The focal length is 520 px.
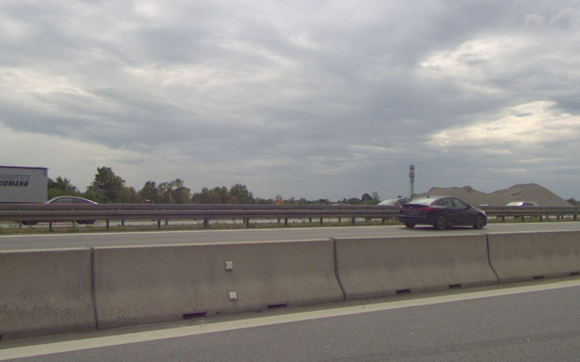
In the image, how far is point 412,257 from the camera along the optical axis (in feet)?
28.0

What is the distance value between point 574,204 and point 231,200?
3350cm

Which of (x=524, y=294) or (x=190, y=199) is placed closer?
(x=524, y=294)

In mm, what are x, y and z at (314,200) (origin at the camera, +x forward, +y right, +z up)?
(26882, 1147, -947)

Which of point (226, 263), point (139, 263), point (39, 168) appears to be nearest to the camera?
point (139, 263)

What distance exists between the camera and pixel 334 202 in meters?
24.4

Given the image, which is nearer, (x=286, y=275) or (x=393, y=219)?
(x=286, y=275)

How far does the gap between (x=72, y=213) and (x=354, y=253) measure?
12.2 m

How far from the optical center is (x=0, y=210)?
15.3 m

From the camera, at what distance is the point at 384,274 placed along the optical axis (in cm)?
803

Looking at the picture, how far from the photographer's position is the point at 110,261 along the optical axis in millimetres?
5553

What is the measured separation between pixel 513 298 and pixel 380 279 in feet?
5.96

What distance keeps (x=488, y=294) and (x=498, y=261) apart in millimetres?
1849

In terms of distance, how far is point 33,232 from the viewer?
48.1 feet

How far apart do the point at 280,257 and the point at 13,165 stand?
30736 millimetres

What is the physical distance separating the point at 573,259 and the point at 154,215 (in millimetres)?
13157

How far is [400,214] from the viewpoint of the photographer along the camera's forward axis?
21662 millimetres

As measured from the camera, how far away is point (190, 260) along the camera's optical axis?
6.16m

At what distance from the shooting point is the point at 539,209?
113 ft

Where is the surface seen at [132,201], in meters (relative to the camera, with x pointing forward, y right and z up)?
(18.30, -5.76, -0.73)

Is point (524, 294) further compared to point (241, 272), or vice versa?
point (524, 294)

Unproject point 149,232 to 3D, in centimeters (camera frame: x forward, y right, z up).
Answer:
(1584, -446, -157)

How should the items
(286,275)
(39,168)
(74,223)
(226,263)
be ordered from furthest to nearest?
(39,168) → (74,223) → (286,275) → (226,263)
